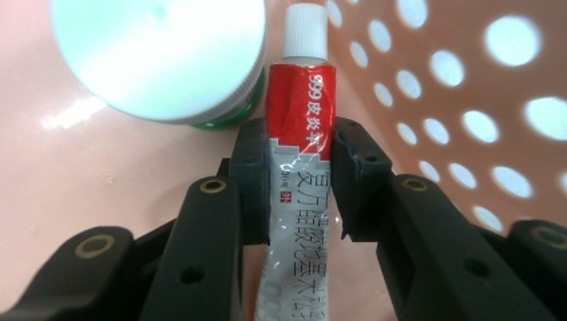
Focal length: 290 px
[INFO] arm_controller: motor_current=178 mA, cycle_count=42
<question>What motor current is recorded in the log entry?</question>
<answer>178 mA</answer>
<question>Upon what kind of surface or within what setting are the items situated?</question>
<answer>The items are on a smooth, pinkish-brown surface beside a wall of similar colour perforated with round holes, which appears to be part of a basket or bin.</answer>
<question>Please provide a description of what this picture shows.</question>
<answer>The picture shows a red and white tube with a white cap and Chinese lettering between two black gripper fingers, next to a white-lidded green container and a pinkish-brown wall with round holes.</answer>
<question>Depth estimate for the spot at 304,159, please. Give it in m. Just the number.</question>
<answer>0.091</answer>
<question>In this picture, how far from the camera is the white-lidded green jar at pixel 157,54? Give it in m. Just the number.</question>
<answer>0.056</answer>
